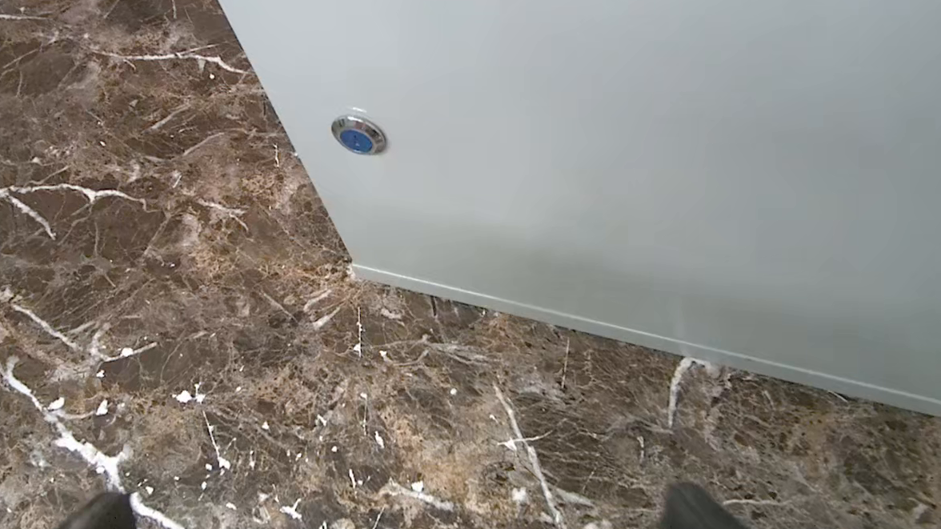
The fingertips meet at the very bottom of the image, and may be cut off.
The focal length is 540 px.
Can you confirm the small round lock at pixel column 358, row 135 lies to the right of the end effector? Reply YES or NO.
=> NO
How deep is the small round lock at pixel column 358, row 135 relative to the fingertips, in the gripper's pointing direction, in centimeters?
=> 17.2cm
